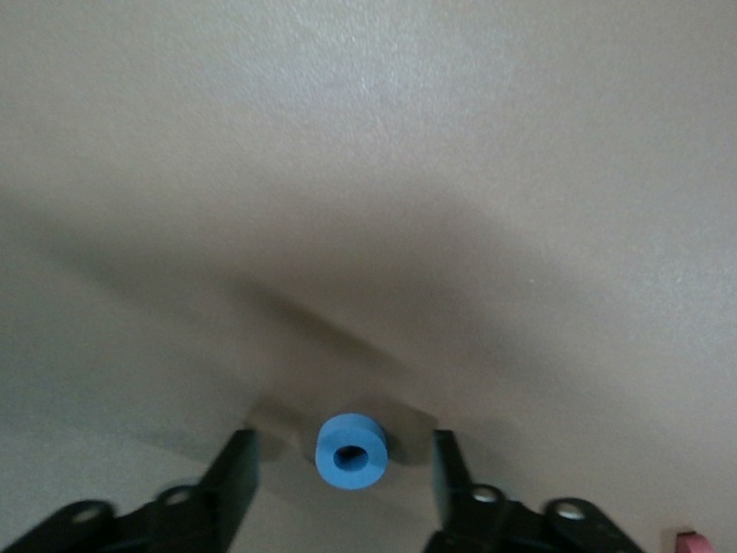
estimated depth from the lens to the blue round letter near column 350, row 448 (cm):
15.2
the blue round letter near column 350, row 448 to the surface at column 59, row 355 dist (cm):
10.0
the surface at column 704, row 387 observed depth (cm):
15.1
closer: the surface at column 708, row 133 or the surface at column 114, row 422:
surface at column 708, row 133
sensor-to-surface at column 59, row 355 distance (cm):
14.4
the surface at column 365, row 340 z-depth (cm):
14.4
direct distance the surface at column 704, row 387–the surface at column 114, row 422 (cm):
20.2
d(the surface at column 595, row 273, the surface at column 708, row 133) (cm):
5.0
